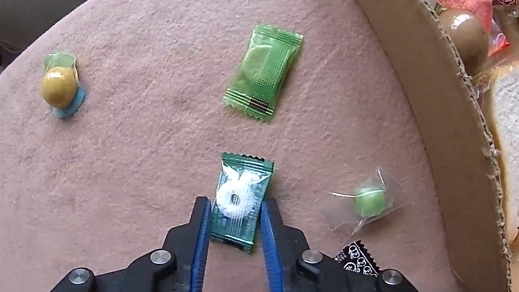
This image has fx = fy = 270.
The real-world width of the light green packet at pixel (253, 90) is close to 22 mm.
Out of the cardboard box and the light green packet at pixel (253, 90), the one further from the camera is the light green packet.
